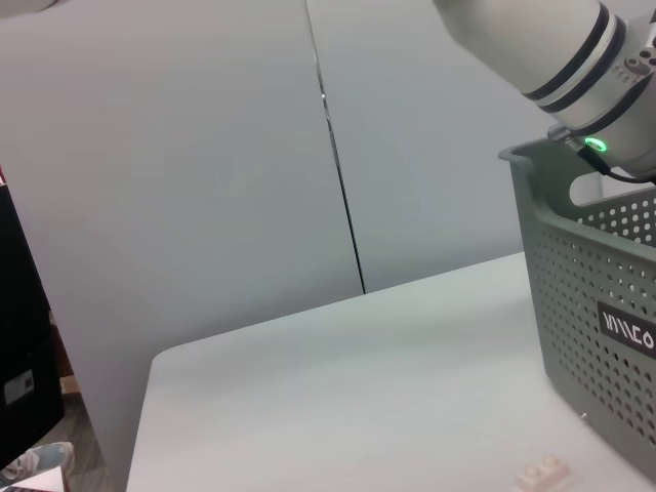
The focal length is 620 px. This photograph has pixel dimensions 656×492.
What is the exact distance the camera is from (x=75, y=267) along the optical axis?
774mm

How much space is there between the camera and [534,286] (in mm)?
476

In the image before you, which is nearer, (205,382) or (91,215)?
(205,382)

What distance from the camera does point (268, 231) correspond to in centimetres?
81.5

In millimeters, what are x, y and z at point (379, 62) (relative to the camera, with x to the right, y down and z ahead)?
(58, -236, 789)

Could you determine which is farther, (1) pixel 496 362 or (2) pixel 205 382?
(2) pixel 205 382

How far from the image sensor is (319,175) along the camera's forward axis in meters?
0.814

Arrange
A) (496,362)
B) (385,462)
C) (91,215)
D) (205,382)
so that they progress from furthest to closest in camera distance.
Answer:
(91,215), (205,382), (496,362), (385,462)

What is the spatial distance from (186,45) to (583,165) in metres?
0.483

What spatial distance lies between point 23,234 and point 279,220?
1.011 feet

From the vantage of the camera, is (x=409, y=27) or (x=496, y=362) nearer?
(x=496, y=362)

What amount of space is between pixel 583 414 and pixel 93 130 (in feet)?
1.998

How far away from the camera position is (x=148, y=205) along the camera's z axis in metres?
0.776

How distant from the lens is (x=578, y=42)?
1.204 ft

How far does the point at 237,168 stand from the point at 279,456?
402mm

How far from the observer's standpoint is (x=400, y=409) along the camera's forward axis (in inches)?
20.80

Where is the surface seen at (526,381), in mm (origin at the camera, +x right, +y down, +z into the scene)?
(163, 113, 528)

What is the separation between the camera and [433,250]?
0.867 m

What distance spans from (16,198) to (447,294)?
1.728 feet

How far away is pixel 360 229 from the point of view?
0.843 m

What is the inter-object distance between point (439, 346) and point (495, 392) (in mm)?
110

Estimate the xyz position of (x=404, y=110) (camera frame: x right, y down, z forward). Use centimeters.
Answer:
(9.2, -18.0, 81.0)

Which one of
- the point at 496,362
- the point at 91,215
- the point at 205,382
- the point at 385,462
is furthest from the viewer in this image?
the point at 91,215
